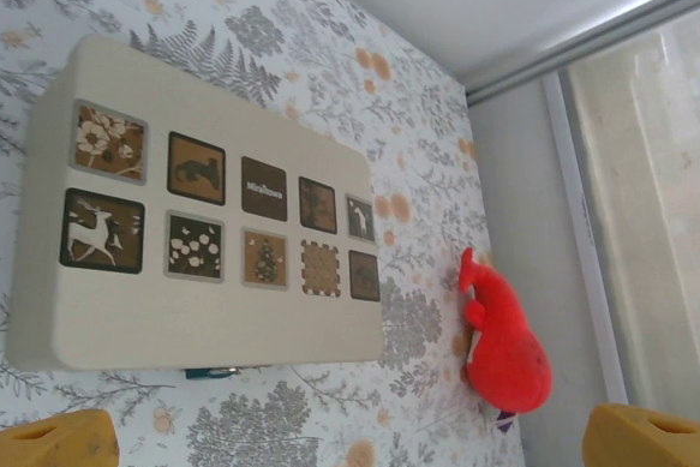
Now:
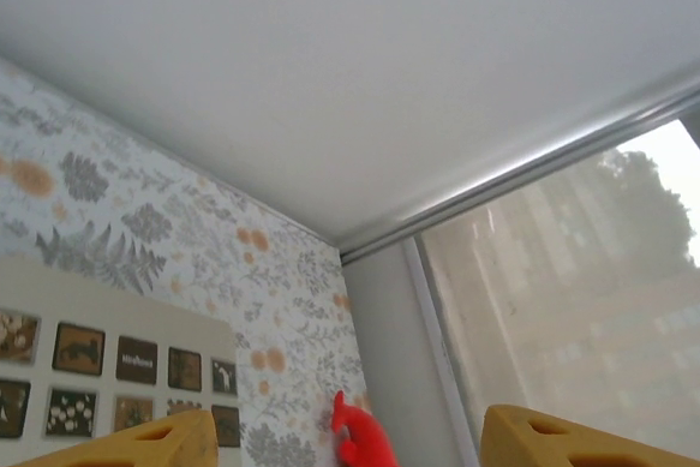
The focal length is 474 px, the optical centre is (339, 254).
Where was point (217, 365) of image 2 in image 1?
[353, 204]
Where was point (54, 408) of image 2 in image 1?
[175, 239]
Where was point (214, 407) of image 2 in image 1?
[351, 253]
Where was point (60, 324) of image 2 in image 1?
[172, 135]
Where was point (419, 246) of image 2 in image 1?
[564, 84]
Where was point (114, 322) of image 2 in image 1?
[235, 139]
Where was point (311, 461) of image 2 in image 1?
[436, 320]
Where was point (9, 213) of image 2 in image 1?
[94, 0]
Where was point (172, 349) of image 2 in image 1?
[302, 180]
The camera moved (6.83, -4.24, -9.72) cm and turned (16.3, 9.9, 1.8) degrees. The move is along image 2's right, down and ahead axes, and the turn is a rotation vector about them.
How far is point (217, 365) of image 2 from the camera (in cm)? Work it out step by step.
In image 1: (353, 204)
Lens distortion: small
Without the rotation = (353, 204) rotated by (-16.3, -9.9, -1.8) degrees = (270, 341)
Disparity in x = 270 - 217 = 53 px
Pixels from centre = 270 - 339 = -69 px
Depth = (focal length × move right - pixels from centre × move ahead) / disparity = (474 × 6.83 - (-69) × (-9.72)) / 53 = (3237.42 - 670.68) / 53 = 2566.74 / 53 = 48.4 cm
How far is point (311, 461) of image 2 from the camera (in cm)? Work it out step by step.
In image 1: (436, 320)
Lens distortion: small
Without the rotation = (436, 320) rotated by (-16.3, -9.9, -1.8) degrees = (361, 462)
Disparity in x = 361 - 311 = 50 px
Pixels from centre = 361 - 339 = 22 px
Depth = (focal length × move right - pixels from centre × move ahead) / disparity = (474 × 6.83 - 22 × (-9.72)) / 50 = (3237.42 - (-213.84)) / 50 = 3451.26 / 50 = 69.0 cm
